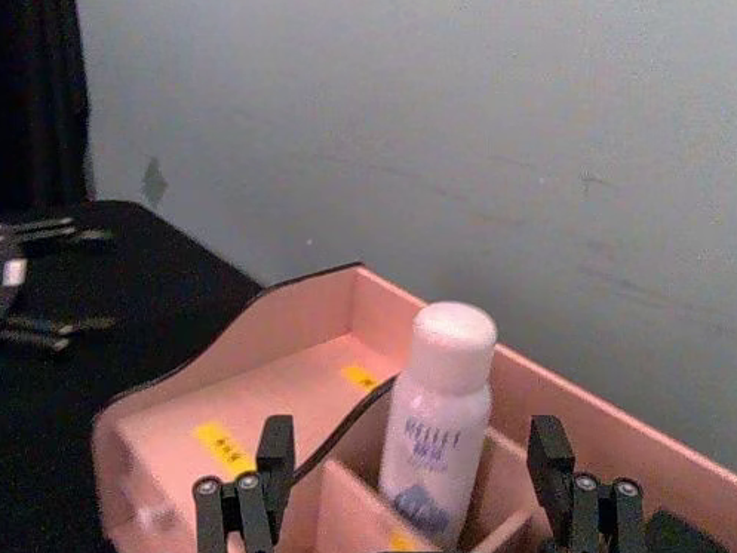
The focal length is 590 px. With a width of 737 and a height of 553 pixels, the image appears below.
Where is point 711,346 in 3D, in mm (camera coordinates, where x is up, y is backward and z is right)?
(-42, -345, 206)

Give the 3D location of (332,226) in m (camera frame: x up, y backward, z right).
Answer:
(0.049, -0.568, -0.034)

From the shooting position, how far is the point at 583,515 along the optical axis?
0.13 meters

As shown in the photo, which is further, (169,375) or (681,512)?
(169,375)

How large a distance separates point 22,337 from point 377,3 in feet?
1.14

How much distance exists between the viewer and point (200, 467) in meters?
0.30

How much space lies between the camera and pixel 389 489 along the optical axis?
272mm

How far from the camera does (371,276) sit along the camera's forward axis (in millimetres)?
406

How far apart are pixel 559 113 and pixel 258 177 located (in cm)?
36.0

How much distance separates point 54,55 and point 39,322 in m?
0.68

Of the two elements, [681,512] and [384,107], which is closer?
[681,512]

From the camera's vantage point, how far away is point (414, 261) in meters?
0.50

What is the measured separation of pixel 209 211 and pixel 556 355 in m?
0.47

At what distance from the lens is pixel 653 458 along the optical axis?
0.28 metres

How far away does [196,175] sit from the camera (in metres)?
0.73

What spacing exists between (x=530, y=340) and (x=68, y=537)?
0.33 meters

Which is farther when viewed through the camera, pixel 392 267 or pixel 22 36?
pixel 22 36

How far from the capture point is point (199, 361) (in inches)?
13.84

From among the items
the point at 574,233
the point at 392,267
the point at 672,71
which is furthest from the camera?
the point at 392,267

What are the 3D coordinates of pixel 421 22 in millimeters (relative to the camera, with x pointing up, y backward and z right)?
(193, -433, 41)

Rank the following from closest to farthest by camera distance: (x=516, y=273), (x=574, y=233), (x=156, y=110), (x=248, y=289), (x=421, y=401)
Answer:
(x=421, y=401) < (x=574, y=233) < (x=516, y=273) < (x=248, y=289) < (x=156, y=110)

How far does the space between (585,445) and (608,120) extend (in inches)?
7.66

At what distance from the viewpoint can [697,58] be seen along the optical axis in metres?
0.31
